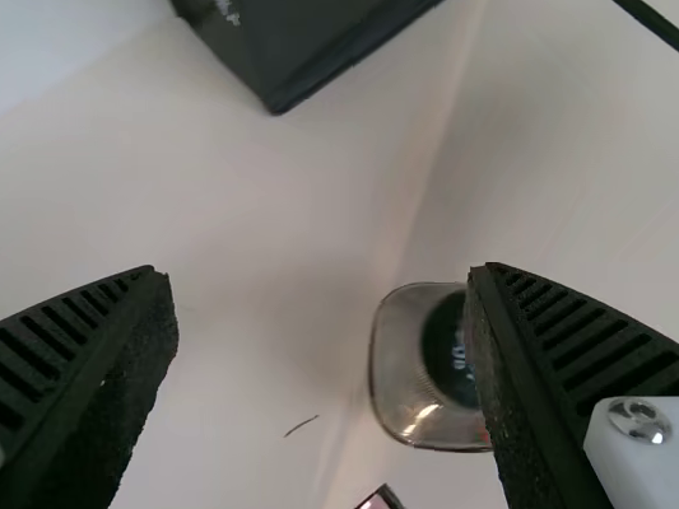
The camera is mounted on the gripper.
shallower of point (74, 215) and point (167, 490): point (167, 490)
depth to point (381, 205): 0.344 m
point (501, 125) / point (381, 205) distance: 0.109 m
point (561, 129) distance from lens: 0.356 m
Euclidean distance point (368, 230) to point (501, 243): 0.090 m
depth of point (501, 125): 0.358 m
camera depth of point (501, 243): 0.333 m
